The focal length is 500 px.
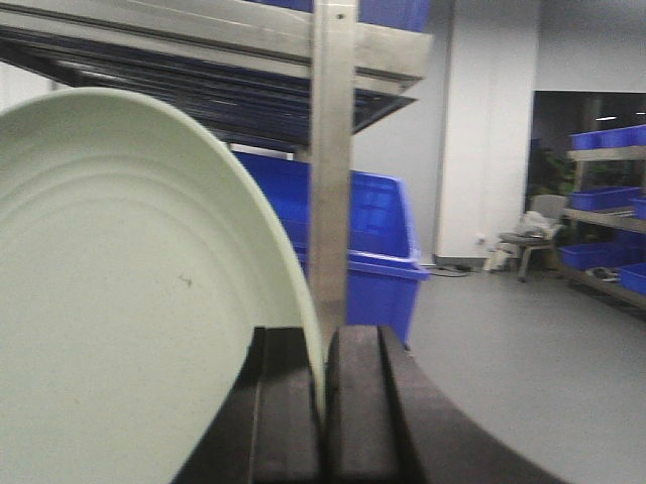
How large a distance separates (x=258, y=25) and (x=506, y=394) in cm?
225.5

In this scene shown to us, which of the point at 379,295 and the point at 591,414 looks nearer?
the point at 379,295

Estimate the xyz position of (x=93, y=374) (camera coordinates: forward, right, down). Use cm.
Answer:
(16.7, -7.6, 5.0)

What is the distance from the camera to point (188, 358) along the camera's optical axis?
15.9 cm

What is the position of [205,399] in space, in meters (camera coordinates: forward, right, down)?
(0.156, -0.036, 0.054)

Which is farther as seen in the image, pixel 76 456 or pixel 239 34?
pixel 239 34

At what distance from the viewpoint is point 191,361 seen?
0.159 meters

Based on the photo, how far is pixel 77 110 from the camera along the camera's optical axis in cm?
15.1

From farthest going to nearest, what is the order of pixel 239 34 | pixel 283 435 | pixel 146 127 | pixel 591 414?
1. pixel 591 414
2. pixel 239 34
3. pixel 146 127
4. pixel 283 435

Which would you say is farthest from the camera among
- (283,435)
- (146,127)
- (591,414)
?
(591,414)

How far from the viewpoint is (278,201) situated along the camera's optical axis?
121.2cm

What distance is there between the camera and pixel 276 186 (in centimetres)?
121.6

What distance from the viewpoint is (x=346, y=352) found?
10.2cm

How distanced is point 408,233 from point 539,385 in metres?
1.952

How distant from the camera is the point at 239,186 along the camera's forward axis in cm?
13.3

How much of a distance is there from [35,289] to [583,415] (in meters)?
2.564

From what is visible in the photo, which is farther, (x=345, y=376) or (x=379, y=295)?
(x=379, y=295)

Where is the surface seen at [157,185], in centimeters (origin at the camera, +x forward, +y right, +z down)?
(16.1, -5.3, -1.3)

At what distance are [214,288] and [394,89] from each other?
28.89 inches

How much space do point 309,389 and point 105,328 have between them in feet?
0.339

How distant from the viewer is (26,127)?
0.156 metres

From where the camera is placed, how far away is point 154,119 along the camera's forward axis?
143mm

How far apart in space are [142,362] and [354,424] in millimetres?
103
